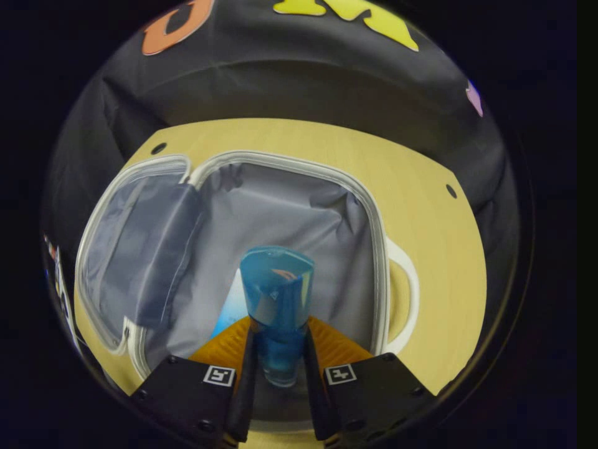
**Is point (303, 224) less than 10 cm out from the lens?**
No.

**Determine whether point (284, 340) or point (433, 313) is closer to the camera.**
Point (284, 340) is closer to the camera.

**depth from camera for point (225, 178)**
Somewhere near 25.6 cm.

**What's the distance from my viewpoint to point (341, 174)?**
24.0 cm, roughly.

**Tell me by how much point (393, 314) is farther from the camera than point (230, 374).**
Just about 17.1 cm.

